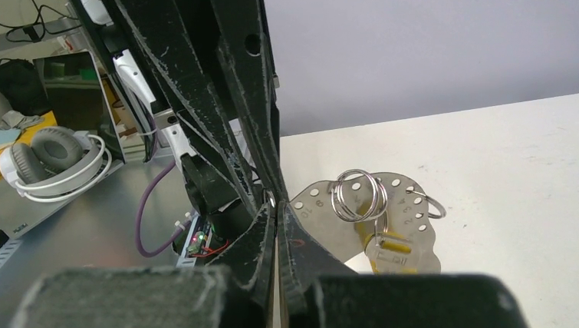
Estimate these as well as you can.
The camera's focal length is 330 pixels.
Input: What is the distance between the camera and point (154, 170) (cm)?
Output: 70 cm
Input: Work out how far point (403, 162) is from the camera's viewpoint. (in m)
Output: 0.56 m
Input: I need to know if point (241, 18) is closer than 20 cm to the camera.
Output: Yes
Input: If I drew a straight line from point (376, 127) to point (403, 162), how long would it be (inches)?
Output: 5 in
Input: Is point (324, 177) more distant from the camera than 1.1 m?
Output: No
